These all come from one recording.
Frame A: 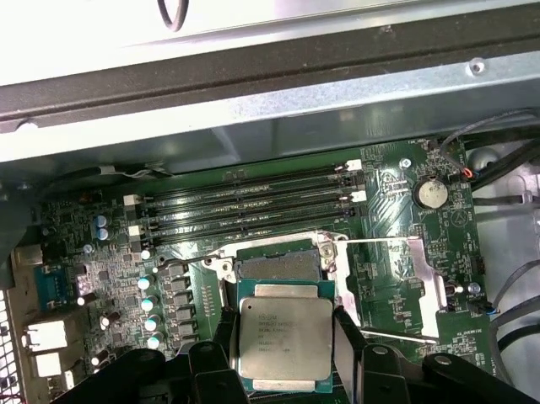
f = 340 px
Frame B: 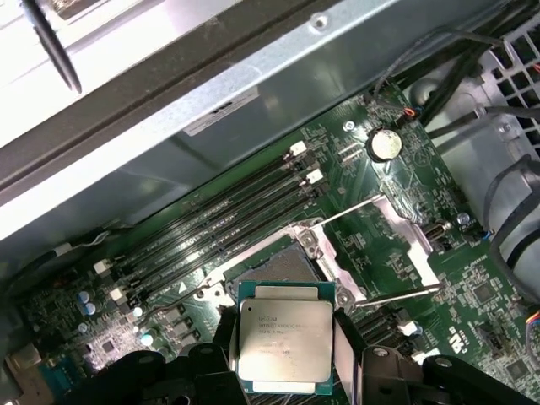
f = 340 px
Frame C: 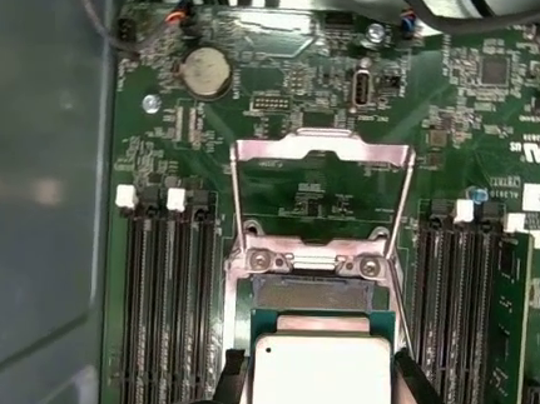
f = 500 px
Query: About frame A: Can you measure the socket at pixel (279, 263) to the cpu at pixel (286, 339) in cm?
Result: 8.7
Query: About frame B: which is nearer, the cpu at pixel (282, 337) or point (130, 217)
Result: cpu at pixel (282, 337)
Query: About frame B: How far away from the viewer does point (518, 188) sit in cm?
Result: 24.3
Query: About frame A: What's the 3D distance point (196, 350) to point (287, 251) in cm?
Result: 13.3
